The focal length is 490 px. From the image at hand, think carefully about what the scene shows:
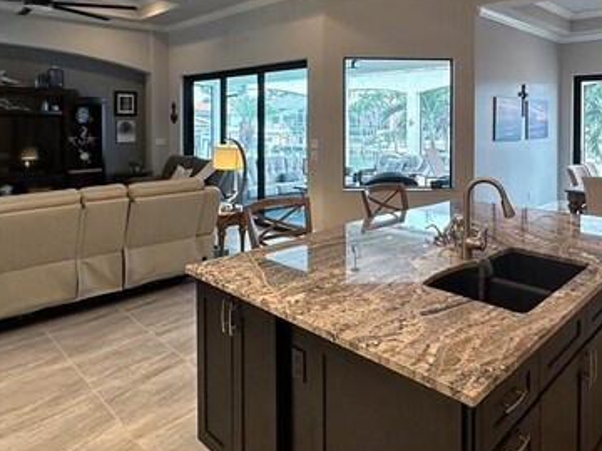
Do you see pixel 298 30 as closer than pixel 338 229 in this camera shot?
No

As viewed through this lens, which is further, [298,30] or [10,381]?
[298,30]

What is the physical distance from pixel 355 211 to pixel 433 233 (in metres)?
2.99

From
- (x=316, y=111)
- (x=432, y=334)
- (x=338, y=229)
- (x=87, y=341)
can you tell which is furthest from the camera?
(x=316, y=111)

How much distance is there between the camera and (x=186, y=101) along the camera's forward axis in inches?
329

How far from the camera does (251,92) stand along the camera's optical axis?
6895 mm

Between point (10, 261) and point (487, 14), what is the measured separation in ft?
17.8

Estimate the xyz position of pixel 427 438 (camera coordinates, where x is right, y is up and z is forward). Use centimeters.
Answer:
(34, -55, 130)

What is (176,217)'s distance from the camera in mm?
4443

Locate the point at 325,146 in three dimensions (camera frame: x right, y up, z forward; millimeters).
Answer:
(306, 923, 5543)

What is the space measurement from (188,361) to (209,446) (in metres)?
1.12

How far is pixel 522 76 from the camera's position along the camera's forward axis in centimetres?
641

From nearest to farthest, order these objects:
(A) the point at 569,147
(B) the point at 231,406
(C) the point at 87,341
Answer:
(B) the point at 231,406
(C) the point at 87,341
(A) the point at 569,147

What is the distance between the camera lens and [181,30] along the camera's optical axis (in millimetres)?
8052

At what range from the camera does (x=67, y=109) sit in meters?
8.21

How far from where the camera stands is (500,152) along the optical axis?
615cm

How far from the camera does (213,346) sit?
2158mm

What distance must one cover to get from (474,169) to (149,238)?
3.55 meters

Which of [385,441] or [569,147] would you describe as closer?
[385,441]

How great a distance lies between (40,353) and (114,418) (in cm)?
109

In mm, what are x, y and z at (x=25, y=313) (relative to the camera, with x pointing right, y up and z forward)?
(-1943, -605, 4031)

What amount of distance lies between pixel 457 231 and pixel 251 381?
1.17 m

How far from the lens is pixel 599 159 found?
288 inches
